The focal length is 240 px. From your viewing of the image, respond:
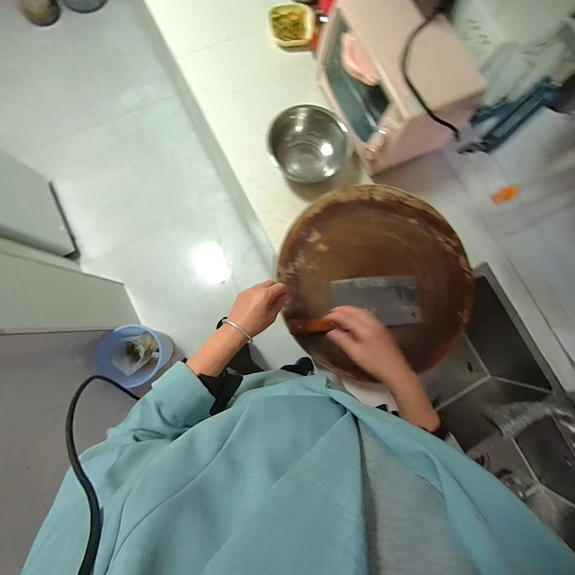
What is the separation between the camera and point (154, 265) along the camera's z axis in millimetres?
1445

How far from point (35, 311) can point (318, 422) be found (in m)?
1.059

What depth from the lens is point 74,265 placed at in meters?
1.396

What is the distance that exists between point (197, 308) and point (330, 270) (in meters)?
1.068

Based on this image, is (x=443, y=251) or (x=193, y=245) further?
(x=193, y=245)

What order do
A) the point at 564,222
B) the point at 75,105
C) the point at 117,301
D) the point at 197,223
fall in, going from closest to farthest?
the point at 564,222, the point at 117,301, the point at 197,223, the point at 75,105

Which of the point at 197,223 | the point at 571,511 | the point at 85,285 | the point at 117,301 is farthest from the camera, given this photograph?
the point at 197,223

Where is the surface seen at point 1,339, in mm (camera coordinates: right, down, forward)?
(-941, 172, 796)

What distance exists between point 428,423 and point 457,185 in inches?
24.86

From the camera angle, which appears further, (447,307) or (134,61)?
(134,61)

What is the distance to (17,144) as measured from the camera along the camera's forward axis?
60.29 inches

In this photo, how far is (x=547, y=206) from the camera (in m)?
0.481

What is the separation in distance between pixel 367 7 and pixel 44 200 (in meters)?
1.789

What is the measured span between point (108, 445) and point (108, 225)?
153.6 cm

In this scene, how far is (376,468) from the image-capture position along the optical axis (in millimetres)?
225

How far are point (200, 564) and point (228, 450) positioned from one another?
6.8 cm

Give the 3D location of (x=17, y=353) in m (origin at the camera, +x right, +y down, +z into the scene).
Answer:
(-0.954, 0.234, 0.854)

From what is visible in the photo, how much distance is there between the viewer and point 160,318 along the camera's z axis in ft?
4.689

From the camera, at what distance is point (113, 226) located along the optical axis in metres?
1.430

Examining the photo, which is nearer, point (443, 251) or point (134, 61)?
point (443, 251)

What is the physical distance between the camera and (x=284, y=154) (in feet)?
2.153

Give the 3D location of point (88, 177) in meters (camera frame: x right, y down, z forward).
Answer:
(-1.208, -0.664, 1.464)

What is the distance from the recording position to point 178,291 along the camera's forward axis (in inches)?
56.74
